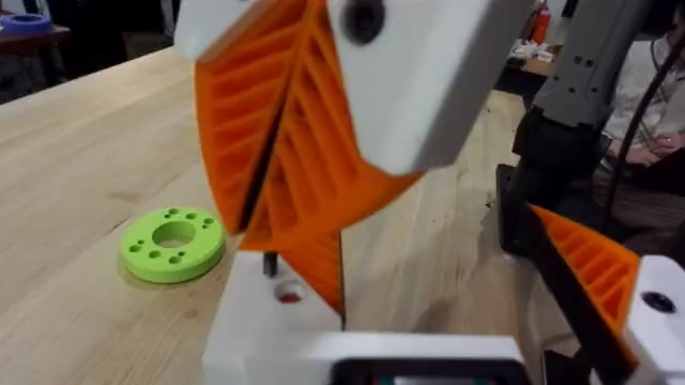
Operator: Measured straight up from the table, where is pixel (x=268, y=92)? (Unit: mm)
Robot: 236
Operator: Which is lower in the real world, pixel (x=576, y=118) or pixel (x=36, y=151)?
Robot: pixel (x=36, y=151)
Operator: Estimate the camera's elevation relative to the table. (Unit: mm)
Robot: 277
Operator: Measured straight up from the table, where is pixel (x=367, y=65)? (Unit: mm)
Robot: 254
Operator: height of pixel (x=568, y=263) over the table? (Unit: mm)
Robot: 175
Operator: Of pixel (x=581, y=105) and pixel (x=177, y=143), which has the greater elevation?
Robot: pixel (x=581, y=105)
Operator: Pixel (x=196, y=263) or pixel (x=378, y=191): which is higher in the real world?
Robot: pixel (x=378, y=191)
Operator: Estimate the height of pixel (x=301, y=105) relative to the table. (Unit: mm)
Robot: 237
